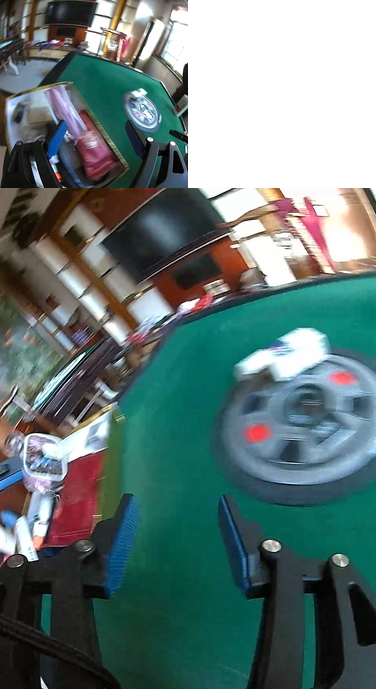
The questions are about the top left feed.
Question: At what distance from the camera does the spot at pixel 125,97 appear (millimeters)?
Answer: ~375 mm.

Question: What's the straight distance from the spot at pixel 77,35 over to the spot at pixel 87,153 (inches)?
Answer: ~89.9 in.

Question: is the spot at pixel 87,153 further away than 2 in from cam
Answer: Yep.

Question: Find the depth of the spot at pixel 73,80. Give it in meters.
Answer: ~0.377 m.

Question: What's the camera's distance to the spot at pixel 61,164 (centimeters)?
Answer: ~13.1 cm.

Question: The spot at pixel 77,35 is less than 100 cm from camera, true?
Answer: Nope.

